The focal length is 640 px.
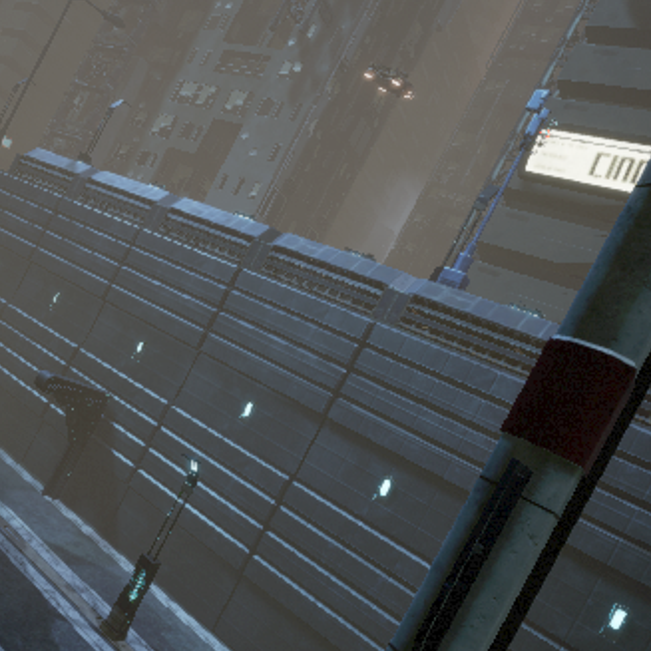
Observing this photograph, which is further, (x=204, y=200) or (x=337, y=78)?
(x=204, y=200)

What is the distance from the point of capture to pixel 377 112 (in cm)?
5153

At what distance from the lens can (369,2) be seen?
4574 centimetres

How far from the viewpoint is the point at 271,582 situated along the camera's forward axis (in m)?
20.4

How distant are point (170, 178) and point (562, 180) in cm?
2900

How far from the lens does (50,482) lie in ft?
79.5

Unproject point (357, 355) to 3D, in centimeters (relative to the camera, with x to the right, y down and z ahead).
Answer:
(91, 108, 2213)

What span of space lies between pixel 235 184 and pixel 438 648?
41.5 metres

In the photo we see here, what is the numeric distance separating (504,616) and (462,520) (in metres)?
1.14

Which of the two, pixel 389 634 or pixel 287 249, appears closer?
pixel 389 634

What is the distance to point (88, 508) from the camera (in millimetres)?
24178

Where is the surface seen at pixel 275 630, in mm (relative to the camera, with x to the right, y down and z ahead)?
(-1663, 9871, 20038)

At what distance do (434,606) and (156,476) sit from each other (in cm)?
1914

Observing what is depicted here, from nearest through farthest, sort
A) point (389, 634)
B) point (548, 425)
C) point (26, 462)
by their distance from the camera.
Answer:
point (548, 425)
point (389, 634)
point (26, 462)

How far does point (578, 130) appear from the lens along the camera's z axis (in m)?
33.7

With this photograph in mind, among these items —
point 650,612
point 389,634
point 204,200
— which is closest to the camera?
point 650,612

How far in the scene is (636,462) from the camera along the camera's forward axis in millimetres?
18276

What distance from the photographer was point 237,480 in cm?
2196

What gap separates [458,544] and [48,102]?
73.1m

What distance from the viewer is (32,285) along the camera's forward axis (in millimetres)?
29537

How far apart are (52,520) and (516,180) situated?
2718 cm

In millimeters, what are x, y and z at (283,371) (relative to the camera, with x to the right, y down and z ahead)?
(-1611, 1679, 22717)

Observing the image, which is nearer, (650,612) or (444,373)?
(650,612)
